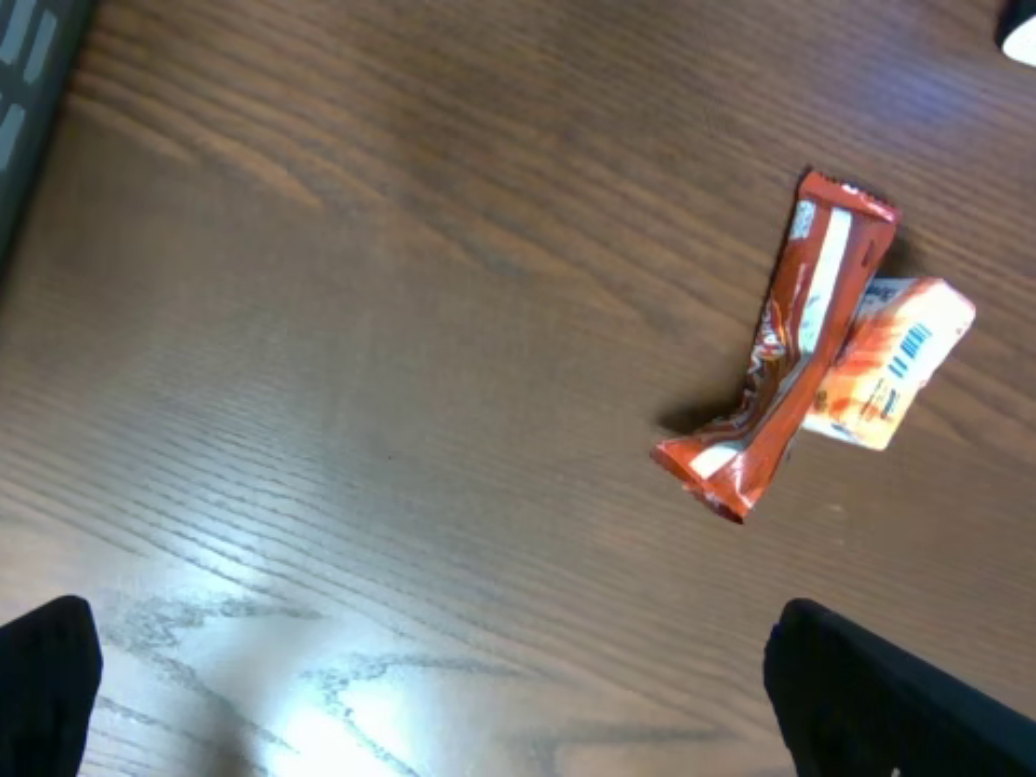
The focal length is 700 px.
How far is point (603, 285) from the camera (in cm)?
33.7
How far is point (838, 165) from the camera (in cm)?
34.1
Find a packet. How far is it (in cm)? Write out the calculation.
Pixel: (911, 322)
Opposite edges: (853, 444), (932, 278)
Apparent size = sqrt((932 - 853)^2 + (444 - 278)^2) = 184 px
Actual size ≈ 7.7 cm
Depth = focal length * actual size / apparent size = 700 * 7.7 / 184 = 29.3 cm
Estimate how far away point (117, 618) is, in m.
0.333
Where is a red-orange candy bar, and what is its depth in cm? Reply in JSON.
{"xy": [724, 460], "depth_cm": 31.2}
